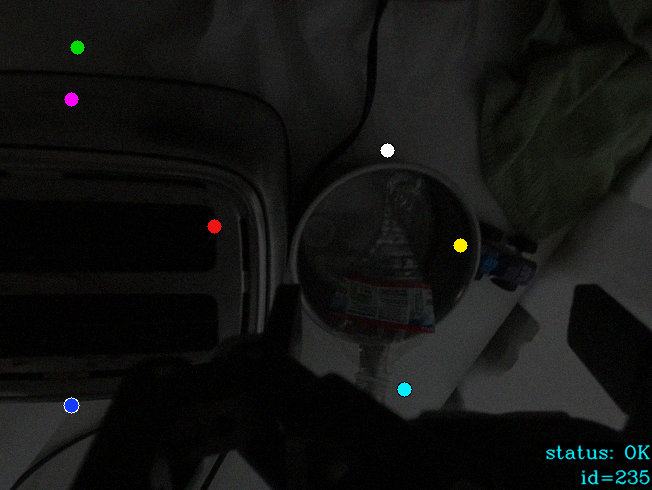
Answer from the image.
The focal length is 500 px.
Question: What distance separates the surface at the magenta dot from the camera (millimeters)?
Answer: 317 millimetres.

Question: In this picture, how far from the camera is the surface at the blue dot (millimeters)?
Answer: 494 millimetres.

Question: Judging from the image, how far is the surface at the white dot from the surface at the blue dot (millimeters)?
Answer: 388 millimetres.

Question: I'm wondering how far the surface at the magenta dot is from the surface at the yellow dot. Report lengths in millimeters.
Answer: 307 millimetres.

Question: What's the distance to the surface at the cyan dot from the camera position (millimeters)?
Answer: 554 millimetres.

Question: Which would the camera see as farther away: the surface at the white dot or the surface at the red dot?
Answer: The surface at the white dot.

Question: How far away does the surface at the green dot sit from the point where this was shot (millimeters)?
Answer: 385 millimetres.

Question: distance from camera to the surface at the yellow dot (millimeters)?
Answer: 424 millimetres.

